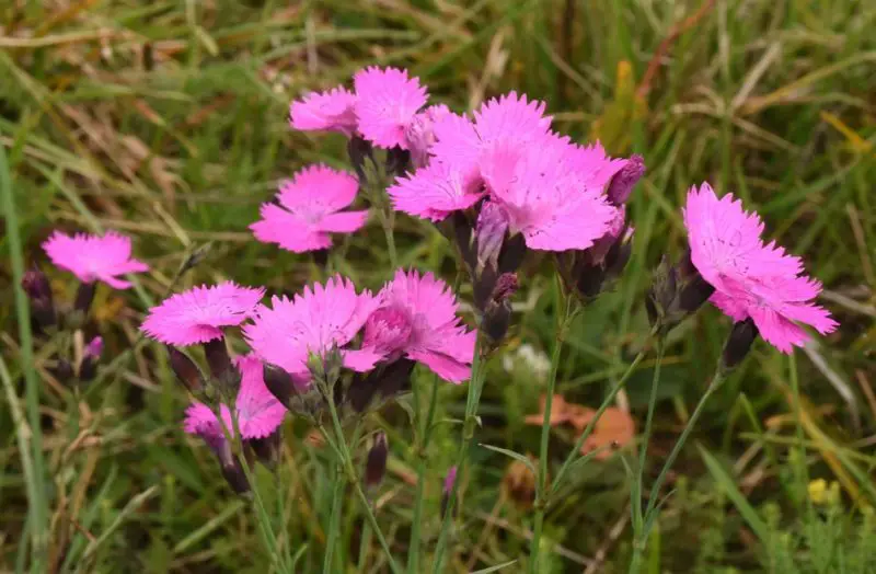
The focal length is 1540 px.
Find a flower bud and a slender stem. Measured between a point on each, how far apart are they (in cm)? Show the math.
Flower bud: at (499, 308), depth ≈ 24.0 cm
Slender stem: at (646, 435), depth ≈ 25.3 cm
Gap in the image plane ≈ 3.2 cm
Depth gap = 25.3 − 24.0 = 1.3 cm
Distance = √(gap in the image plane² + depth gap²) = √(3.2² + 1.3²) = 3.5 cm
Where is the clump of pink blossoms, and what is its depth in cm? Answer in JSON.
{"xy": [751, 271], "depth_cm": 24.5}
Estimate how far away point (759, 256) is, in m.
0.247
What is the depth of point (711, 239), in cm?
24.7
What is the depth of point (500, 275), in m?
0.241
